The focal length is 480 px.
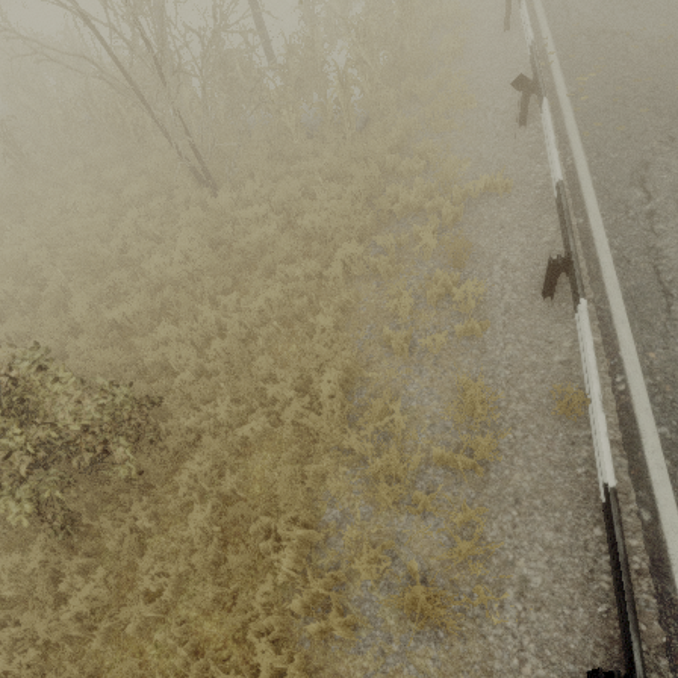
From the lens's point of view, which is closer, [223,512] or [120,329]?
[223,512]

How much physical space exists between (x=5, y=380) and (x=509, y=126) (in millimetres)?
10440

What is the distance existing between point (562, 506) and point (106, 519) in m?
5.71

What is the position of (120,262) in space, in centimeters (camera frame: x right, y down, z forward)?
(-488, -167, 1065)

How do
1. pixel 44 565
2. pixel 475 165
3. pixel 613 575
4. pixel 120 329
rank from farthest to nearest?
1. pixel 475 165
2. pixel 120 329
3. pixel 44 565
4. pixel 613 575

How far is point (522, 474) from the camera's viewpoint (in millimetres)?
5817

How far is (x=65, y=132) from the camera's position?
15069 millimetres

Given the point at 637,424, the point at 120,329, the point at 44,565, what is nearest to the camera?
the point at 637,424

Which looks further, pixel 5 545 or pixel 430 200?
pixel 430 200

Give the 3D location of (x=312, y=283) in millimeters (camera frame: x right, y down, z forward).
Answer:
(-491, -950, 8647)

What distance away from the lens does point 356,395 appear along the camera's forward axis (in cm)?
707

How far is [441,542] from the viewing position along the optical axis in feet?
17.7

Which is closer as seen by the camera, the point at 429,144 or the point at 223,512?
the point at 223,512

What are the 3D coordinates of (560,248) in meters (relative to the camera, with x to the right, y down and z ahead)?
(3.53, -1.41, 8.11)

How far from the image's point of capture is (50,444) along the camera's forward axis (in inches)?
233

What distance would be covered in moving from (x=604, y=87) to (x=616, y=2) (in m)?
4.13

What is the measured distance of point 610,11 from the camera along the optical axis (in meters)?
12.7

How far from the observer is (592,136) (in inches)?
379

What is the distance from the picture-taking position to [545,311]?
24.2 ft

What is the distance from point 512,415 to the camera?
6.35m

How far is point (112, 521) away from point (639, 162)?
10.2 meters

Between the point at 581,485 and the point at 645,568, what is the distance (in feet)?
3.26

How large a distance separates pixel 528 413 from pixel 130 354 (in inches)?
255
